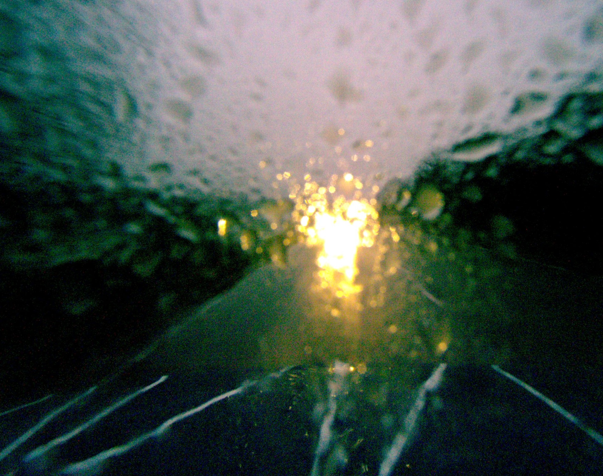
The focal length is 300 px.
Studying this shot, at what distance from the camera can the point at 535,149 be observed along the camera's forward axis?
46.6 feet

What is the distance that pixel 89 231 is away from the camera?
39.2ft

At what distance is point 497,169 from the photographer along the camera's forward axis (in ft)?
65.7

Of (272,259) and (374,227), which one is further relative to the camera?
(374,227)

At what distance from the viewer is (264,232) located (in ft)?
233

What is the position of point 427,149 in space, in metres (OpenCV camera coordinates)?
(15.52, -10.87, 34.12)

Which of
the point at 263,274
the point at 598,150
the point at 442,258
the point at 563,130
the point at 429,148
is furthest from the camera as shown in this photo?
the point at 429,148

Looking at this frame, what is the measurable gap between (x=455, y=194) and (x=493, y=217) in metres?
11.4

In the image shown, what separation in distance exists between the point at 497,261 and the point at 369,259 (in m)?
4.07

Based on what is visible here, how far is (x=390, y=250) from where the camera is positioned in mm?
12031

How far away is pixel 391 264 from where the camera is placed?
8987 mm

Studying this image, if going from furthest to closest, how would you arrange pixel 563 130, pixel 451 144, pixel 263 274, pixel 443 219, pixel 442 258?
pixel 451 144 > pixel 443 219 > pixel 563 130 > pixel 442 258 > pixel 263 274

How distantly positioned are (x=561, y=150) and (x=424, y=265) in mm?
11205

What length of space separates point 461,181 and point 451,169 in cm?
581

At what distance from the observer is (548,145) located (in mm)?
13969

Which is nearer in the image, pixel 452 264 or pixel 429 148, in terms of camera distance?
pixel 452 264

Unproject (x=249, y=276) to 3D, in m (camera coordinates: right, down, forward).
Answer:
(-1.39, 1.06, 8.72)

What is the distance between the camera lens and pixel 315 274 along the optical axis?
8.17m

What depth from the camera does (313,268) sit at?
9163mm

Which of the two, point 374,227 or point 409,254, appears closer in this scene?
point 409,254

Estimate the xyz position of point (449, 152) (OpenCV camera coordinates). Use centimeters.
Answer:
(1863, -1060, 3448)

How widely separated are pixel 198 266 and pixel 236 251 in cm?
419

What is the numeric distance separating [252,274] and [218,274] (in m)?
0.97
